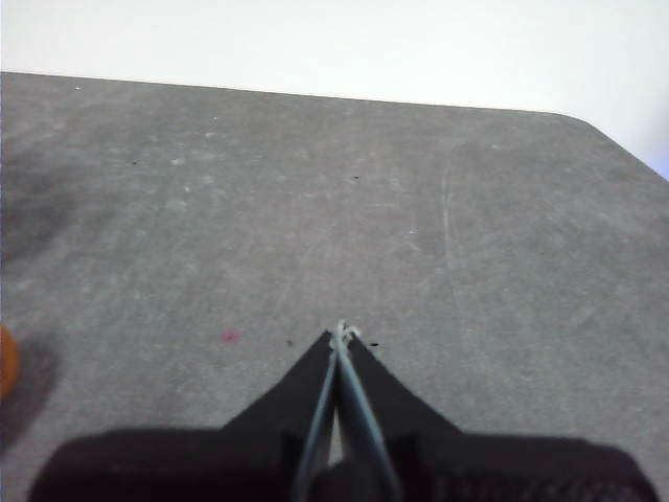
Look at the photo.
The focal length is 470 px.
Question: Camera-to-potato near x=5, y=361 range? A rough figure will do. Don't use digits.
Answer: Nine inches

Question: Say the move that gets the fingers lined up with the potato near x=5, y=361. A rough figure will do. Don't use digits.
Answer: Six inches left, two inches down

